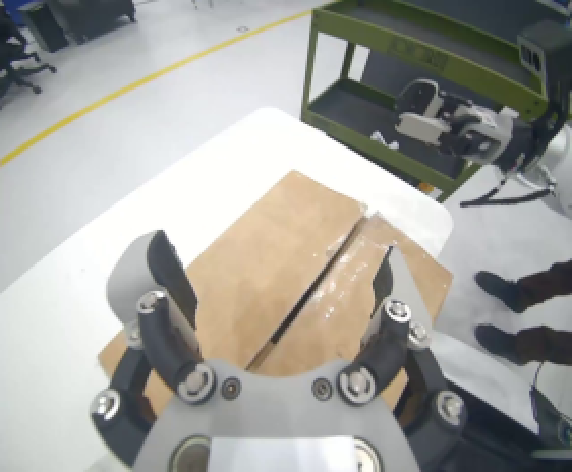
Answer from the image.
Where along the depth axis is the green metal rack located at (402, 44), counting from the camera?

approx. 530 millimeters

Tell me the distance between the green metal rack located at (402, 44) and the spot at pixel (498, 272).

approx. 1214 millimeters

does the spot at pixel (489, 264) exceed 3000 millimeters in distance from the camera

no

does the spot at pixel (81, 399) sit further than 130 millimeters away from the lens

yes

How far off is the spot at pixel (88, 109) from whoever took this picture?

approx. 1565 millimeters

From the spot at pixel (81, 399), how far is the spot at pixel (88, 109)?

approx. 2149 millimeters

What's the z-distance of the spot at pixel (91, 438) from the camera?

approx. 279 millimeters

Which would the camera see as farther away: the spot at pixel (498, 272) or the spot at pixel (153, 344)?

the spot at pixel (498, 272)

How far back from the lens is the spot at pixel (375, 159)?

approx. 871 millimeters

